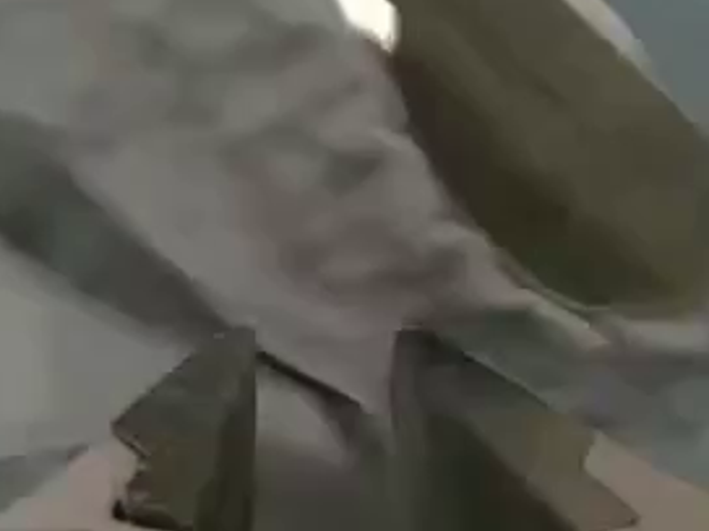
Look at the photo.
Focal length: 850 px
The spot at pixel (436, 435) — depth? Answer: 8.8 cm.
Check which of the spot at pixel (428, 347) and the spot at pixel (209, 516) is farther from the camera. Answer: The spot at pixel (428, 347).
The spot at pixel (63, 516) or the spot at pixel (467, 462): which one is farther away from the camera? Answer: The spot at pixel (467, 462).
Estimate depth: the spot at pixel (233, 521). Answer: 8.3 cm.
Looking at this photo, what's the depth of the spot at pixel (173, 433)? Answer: 7.3 cm.
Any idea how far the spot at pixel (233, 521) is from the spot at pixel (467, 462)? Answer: 2.3 cm.
